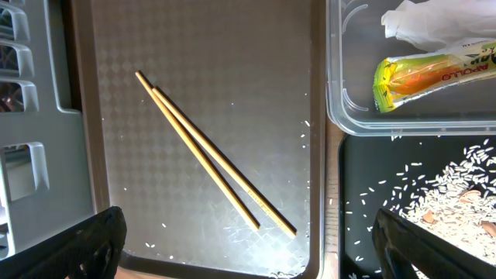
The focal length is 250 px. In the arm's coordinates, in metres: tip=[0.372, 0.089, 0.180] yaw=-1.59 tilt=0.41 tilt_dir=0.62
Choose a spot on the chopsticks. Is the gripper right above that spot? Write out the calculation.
Chopsticks: pixel (209, 167)
Where the gripper would land: (289, 154)
Error right in the image ≈ -0.095 m
Error up in the image ≈ -0.022 m
Image right, in the arm's axes = (cos(yaw), sin(yaw)) = (cos(-1.59), sin(-1.59)) = (-0.019, -1.000)
Image up, in the arm's axes = (-sin(yaw), cos(yaw)) = (1.000, -0.019)
Move = error right · image right + error up · image up = -0.095 · (-0.019, -1.000) + (-0.022) · (1.000, -0.019) = (-0.020, 0.095) m
Target = tip + move = (0.372, 0.089) + (-0.020, 0.095) = (0.352, 0.184) m
Distance to move = √((-0.020)² + 0.095²) = 0.097 m
Lined up (within 0.02 m)? 0.097 ≥ 0.02, so no
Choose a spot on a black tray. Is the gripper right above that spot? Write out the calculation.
Black tray: pixel (364, 170)
Where the gripper would land: (289, 154)
Error right in the image ≈ 0.077 m
Error up in the image ≈ -0.015 m
Image right, in the arm's axes = (cos(yaw), sin(yaw)) = (cos(-1.59), sin(-1.59)) = (-0.019, -1.000)
Image up, in the arm's axes = (-sin(yaw), cos(yaw)) = (1.000, -0.019)
Move = error right · image right + error up · image up = 0.077 · (-0.019, -1.000) + (-0.015) · (1.000, -0.019) = (-0.016, -0.077) m
Target = tip + move = (0.372, 0.089) + (-0.016, -0.077) = (0.356, 0.012) m
Distance to move = √((-0.016)² + (-0.077)²) = 0.079 m
Lined up (within 0.02 m)? 0.079 ≥ 0.02, so no
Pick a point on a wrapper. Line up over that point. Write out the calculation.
Wrapper: pixel (434, 77)
Where the gripper would land: (289, 154)
Error right in the image ≈ 0.124 m
Error up in the image ≈ 0.075 m
Image right, in the arm's axes = (cos(yaw), sin(yaw)) = (cos(-1.59), sin(-1.59)) = (-0.019, -1.000)
Image up, in the arm's axes = (-sin(yaw), cos(yaw)) = (1.000, -0.019)
Move = error right · image right + error up · image up = 0.124 · (-0.019, -1.000) + 0.075 · (1.000, -0.019) = (0.073, -0.125) m
Target = tip + move = (0.372, 0.089) + (0.073, -0.125) = (0.445, -0.036) m
Distance to move = √(0.073² + (-0.125)²) = 0.145 m
Lined up already (within 0.02 m)? 0.145 ≥ 0.02, so no
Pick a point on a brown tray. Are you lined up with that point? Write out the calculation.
Brown tray: pixel (116, 116)
Where the gripper would land: (289, 154)
Error right in the image ≈ -0.227 m
Error up in the image ≈ 0.038 m
Image right, in the arm's axes = (cos(yaw), sin(yaw)) = (cos(-1.59), sin(-1.59)) = (-0.019, -1.000)
Image up, in the arm's axes = (-sin(yaw), cos(yaw)) = (1.000, -0.019)
Move = error right · image right + error up · image up = -0.227 · (-0.019, -1.000) + 0.038 · (1.000, -0.019) = (0.042, 0.226) m
Target = tip + move = (0.372, 0.089) + (0.042, 0.226) = (0.414, 0.315) m
Distance to move = √(0.042² + 0.226²) = 0.230 m
Lined up (within 0.02 m)? 0.230 ≥ 0.02, so no
